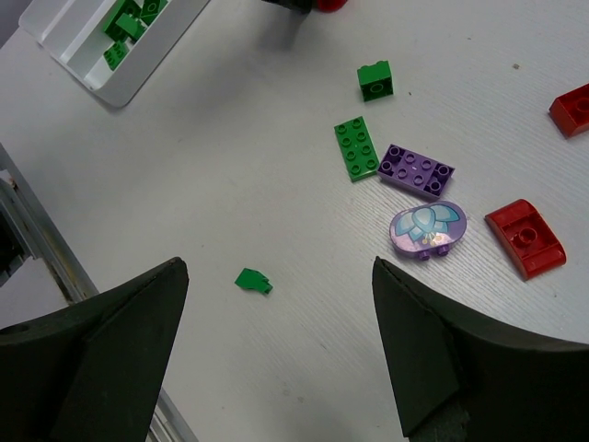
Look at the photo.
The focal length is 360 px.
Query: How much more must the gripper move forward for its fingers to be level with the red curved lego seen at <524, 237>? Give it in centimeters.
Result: ~10.0 cm
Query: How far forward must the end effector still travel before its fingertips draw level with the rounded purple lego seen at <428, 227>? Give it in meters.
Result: ~0.111 m
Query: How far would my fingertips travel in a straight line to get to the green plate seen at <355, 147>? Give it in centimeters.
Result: ~24.7 cm
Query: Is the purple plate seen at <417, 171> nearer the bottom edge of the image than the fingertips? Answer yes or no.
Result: no
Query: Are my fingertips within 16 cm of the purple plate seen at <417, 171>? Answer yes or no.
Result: no
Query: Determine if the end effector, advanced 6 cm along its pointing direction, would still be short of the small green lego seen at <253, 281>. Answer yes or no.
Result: yes
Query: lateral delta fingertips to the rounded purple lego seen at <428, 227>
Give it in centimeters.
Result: right 11.9 cm
